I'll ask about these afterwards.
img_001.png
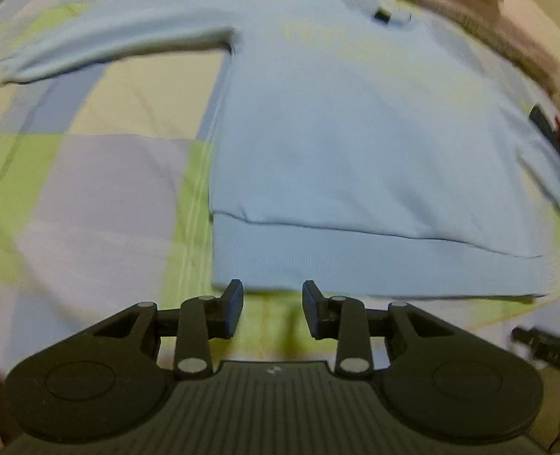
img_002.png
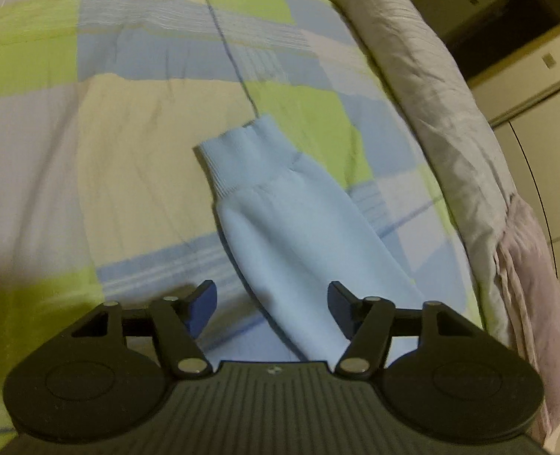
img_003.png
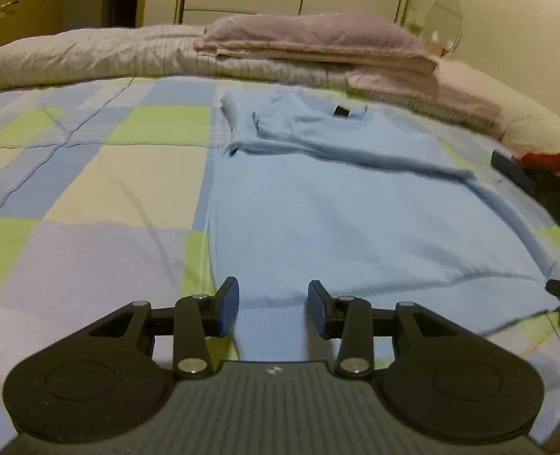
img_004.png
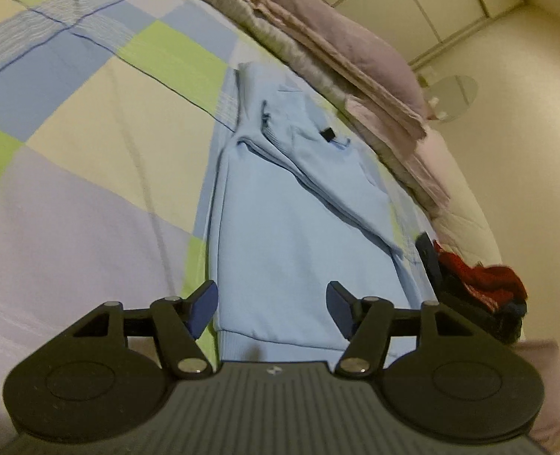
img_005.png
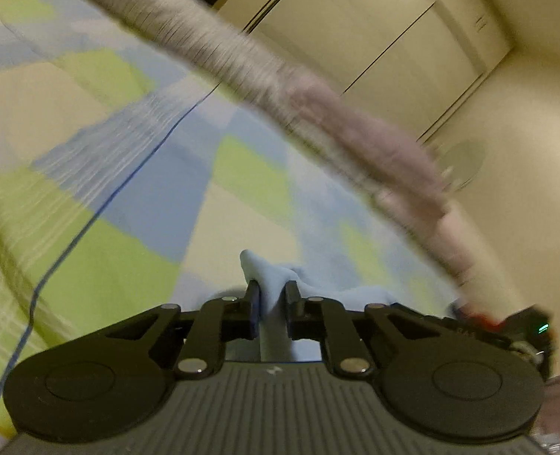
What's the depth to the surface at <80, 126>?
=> The camera sees the surface at <80, 126> at a depth of 20.7 cm.
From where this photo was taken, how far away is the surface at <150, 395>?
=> In camera coordinates, the surface at <150, 395> has a depth of 4.7 cm.
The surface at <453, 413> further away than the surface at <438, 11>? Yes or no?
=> No.
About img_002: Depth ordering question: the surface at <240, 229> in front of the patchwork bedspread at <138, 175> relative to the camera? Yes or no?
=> No.
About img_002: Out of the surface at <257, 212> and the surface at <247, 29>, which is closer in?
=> Weighing the surface at <257, 212> against the surface at <247, 29> for camera distance, the nearer is the surface at <257, 212>.
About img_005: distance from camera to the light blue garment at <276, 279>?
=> Along the camera's viewing axis, the light blue garment at <276, 279> is 13.6 cm out.
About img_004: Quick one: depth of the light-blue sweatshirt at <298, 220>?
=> The light-blue sweatshirt at <298, 220> appears at a camera distance of 31.6 cm.
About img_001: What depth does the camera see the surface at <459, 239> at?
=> Relative to the camera, the surface at <459, 239> sits at a depth of 24.0 cm.
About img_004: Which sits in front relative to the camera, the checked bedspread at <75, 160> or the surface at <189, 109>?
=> Between the checked bedspread at <75, 160> and the surface at <189, 109>, the one more in the foreground is the checked bedspread at <75, 160>.
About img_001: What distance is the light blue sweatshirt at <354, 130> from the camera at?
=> Looking through the camera, the light blue sweatshirt at <354, 130> is about 26.1 cm away.
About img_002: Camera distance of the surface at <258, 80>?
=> The picture puts the surface at <258, 80> at a depth of 24.4 cm.
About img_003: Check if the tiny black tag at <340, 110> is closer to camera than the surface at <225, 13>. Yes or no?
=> Yes.
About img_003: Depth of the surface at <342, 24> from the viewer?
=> The range from the camera to the surface at <342, 24> is 66.7 cm.
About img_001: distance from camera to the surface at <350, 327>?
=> Seen from the camera, the surface at <350, 327> lies at a depth of 8.3 cm.
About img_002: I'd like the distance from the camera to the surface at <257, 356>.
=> The surface at <257, 356> is at a depth of 17.4 cm.
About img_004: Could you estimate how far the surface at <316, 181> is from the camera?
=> The camera depth at the surface at <316, 181> is 38.4 cm.
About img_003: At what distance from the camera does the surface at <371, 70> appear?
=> Seen from the camera, the surface at <371, 70> lies at a depth of 70.6 cm.
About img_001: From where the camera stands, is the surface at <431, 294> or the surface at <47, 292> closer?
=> Of the two, the surface at <431, 294> and the surface at <47, 292>, the one nearest the camera is the surface at <47, 292>.
